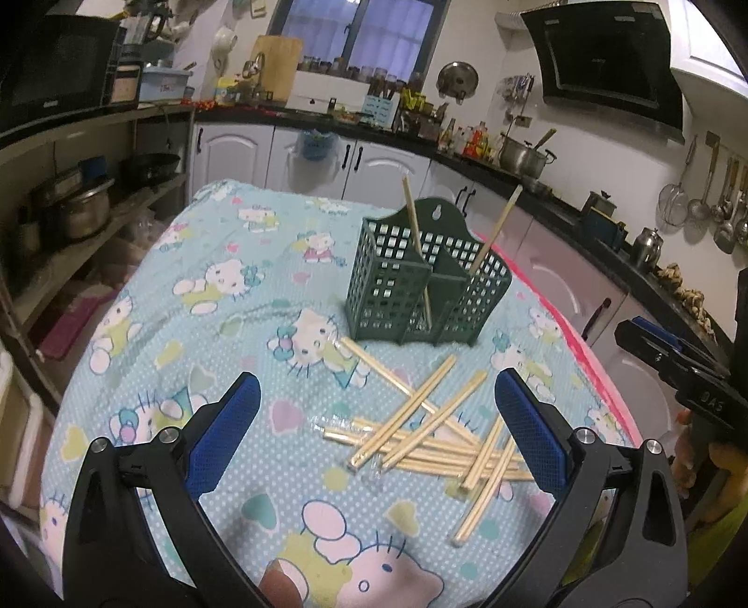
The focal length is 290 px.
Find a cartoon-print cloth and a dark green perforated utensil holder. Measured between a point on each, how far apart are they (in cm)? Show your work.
Cartoon-print cloth: pixel (242, 284), depth ~ 34.8 cm
Dark green perforated utensil holder: pixel (391, 275), depth ~ 28.0 cm
Offset in the image plane ~ 18.7 cm
Depth offset = 34.8 - 28.0 = 6.8 cm
Straight-line distance = sqrt(offset in the image plane**2 + depth offset**2) = sqrt(18.7**2 + 6.8**2) = 19.9 cm
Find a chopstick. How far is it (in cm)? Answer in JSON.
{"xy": [370, 448], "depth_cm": 21.0}
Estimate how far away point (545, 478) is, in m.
0.06
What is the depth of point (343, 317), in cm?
35.1
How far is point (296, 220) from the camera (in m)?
0.55
